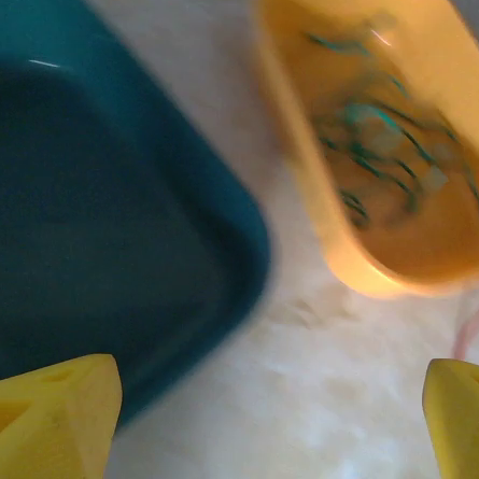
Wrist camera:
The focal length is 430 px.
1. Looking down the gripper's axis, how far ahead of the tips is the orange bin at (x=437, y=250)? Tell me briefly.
Around 0.198 m to go.
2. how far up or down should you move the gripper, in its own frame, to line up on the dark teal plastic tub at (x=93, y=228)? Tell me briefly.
Move 0.043 m down.
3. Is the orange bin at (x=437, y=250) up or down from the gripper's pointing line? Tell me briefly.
Shift down.
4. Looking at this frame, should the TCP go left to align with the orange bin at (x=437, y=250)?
No
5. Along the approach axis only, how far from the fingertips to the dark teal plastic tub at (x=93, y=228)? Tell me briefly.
That'd be 0.160 m.
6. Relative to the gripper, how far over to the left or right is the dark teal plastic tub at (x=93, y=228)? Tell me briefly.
0.109 m to the left or so.
